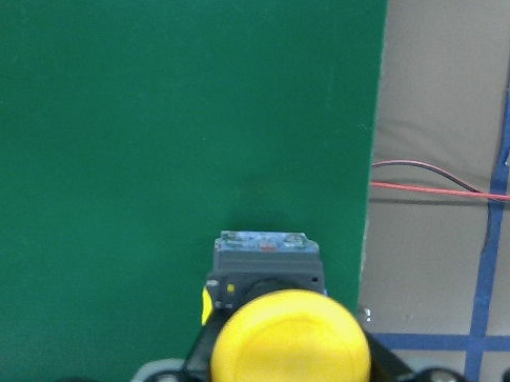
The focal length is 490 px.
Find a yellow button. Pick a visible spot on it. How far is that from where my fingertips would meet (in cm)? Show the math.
Where the fingertips would meet: pixel (277, 334), depth ≈ 16.0 cm
Yellow button: pixel (292, 352), depth ≈ 12.7 cm
Forward = object depth - fingertip depth = 12.7 - 16.0 = -3.3 cm
Right of the fingertips ≈ 0.2 cm
Down from the fingertips ≈ -0.7 cm
Straight-line distance = √(forward² + right² + down²) = √((-3.3)² + 0.2² + (-0.7)²) = 3.4 cm
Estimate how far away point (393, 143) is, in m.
0.27
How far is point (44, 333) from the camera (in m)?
0.19
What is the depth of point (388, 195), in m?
0.27
